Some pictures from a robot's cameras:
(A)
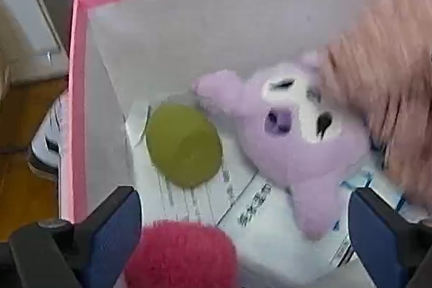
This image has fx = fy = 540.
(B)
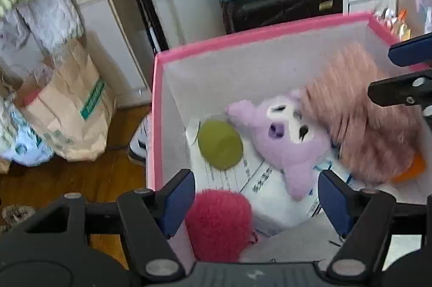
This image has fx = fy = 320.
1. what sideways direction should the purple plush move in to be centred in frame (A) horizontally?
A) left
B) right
A
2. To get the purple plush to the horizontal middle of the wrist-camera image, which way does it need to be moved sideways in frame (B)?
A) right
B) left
B
